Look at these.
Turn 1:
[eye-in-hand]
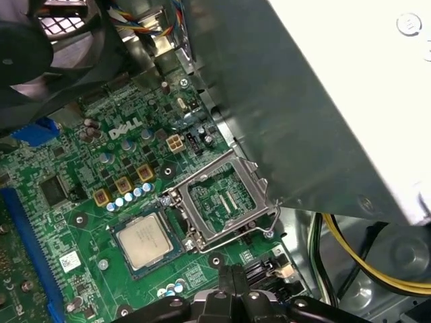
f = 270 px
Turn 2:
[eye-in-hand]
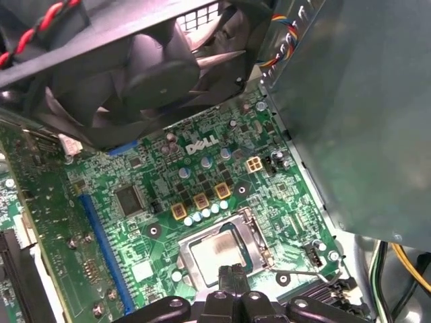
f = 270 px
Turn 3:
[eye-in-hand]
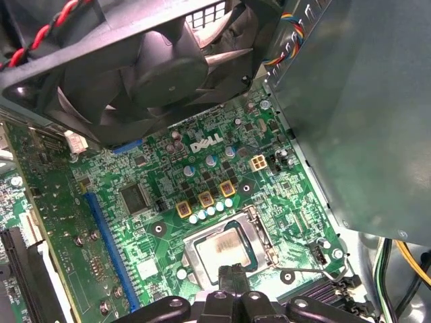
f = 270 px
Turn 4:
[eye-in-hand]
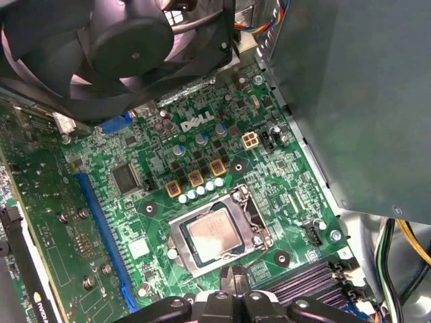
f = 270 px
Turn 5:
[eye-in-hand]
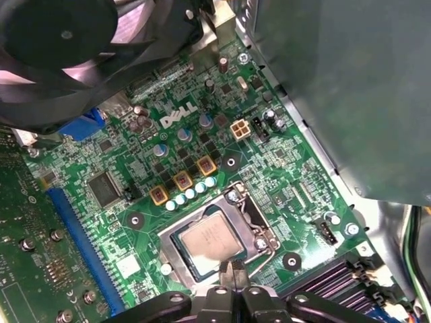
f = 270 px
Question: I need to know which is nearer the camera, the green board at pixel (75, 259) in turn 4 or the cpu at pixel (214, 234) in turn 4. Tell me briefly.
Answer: the green board

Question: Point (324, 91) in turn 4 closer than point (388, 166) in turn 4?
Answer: nope

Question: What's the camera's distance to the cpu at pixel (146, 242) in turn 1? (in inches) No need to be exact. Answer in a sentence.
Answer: Its depth is about 7 inches.

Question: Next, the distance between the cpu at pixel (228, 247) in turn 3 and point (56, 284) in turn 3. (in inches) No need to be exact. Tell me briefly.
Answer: Just about 4 inches.

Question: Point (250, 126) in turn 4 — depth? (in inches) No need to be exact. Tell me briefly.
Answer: Estimated at 8 inches.

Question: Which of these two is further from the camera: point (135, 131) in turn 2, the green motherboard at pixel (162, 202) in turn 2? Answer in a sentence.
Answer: The green motherboard at pixel (162, 202) in turn 2 lies farther out.

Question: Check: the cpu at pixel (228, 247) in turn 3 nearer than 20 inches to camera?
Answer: yep

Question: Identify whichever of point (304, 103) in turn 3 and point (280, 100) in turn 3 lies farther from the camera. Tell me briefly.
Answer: point (280, 100) in turn 3

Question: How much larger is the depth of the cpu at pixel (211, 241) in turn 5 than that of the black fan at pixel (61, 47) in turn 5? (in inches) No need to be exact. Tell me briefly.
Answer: Close to 3 inches.

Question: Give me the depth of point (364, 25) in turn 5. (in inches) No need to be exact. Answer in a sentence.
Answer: Its depth is about 3 inches.

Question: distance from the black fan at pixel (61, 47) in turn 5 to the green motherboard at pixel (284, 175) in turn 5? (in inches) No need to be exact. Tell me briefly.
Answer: Best guess: 5 inches.

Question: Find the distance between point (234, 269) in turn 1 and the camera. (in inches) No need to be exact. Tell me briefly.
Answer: Roughly 6 inches.

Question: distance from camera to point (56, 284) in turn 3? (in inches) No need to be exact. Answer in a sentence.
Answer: Point (56, 284) in turn 3 sits about 5 inches away.

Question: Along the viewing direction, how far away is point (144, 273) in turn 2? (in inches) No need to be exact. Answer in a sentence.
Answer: It's about 8 inches away.

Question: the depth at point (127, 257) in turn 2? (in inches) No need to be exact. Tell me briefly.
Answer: 8 inches.

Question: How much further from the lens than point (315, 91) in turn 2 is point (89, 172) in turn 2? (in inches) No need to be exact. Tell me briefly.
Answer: Just about 2 inches.

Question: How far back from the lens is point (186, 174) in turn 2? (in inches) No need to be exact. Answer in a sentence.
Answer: That's 8 inches.

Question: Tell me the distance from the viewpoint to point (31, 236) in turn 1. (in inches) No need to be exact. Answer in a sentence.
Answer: It's 8 inches away.

